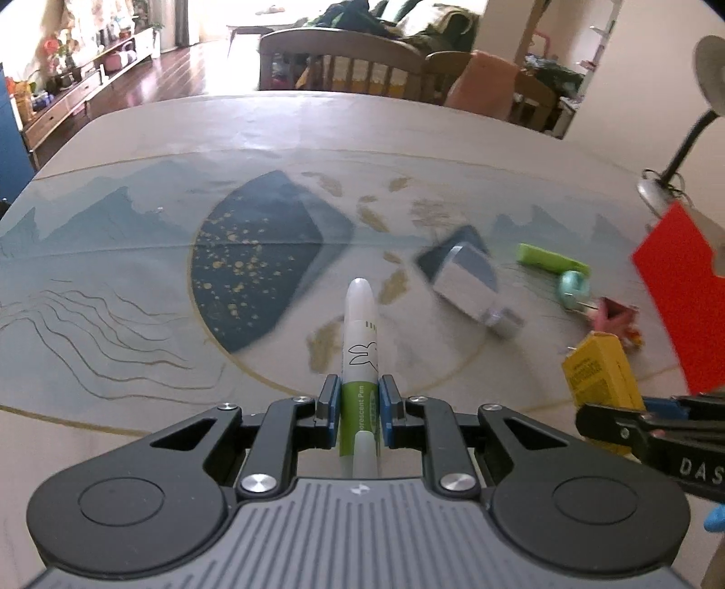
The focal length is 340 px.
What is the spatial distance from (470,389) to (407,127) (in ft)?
1.101

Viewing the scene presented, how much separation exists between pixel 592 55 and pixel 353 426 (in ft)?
15.361

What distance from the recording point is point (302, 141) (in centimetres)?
33.4

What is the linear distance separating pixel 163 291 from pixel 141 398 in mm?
77

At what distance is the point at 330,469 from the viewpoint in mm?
160

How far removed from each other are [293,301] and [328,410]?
0.402 feet

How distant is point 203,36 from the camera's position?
9.634 ft

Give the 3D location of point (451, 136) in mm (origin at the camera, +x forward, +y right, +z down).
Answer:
(398, 121, -217)

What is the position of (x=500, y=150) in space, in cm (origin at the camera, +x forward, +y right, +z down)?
(40.4, 19.3, -20.7)

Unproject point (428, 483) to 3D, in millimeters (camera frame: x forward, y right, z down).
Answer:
(61, 14, 37)

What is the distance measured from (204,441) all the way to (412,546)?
55mm

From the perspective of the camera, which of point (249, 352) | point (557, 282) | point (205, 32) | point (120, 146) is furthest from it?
point (205, 32)

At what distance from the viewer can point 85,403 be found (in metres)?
0.149

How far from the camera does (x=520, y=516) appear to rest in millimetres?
47

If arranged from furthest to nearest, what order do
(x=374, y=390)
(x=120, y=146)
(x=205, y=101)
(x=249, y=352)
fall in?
(x=205, y=101)
(x=120, y=146)
(x=249, y=352)
(x=374, y=390)

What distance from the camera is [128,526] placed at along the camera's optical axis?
0.040m

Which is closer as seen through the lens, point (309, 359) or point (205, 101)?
point (309, 359)

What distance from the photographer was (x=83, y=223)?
0.228m

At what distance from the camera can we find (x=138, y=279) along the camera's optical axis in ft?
0.678

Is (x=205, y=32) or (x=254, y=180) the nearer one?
(x=254, y=180)

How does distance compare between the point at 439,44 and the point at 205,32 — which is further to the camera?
the point at 205,32

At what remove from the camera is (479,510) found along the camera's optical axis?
51 millimetres

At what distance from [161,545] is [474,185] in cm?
37.0
